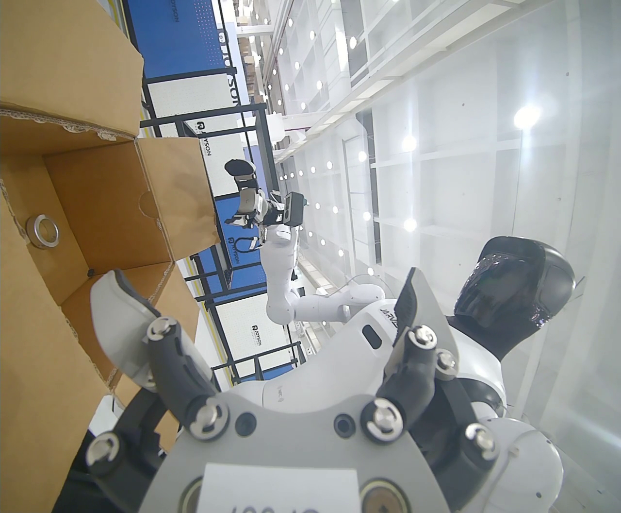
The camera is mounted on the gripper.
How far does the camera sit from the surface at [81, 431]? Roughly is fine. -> The camera sees the surface at [81, 431] at a depth of 15 cm.
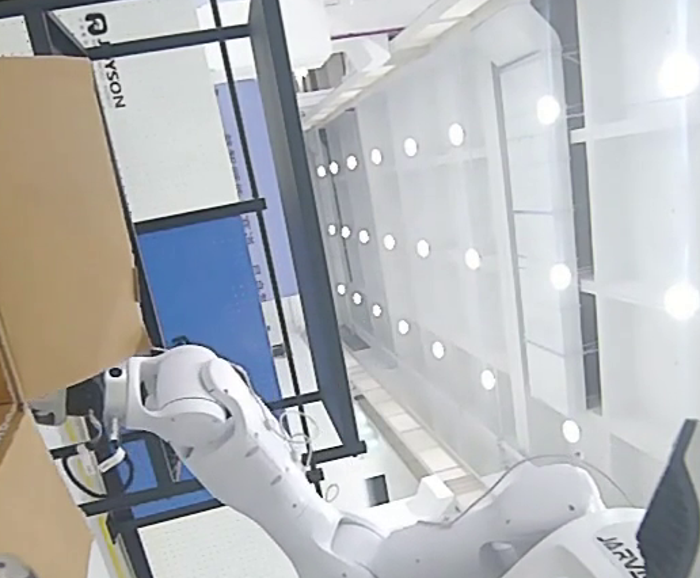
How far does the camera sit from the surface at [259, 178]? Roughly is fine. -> The camera sees the surface at [259, 178] at a depth of 321 cm.
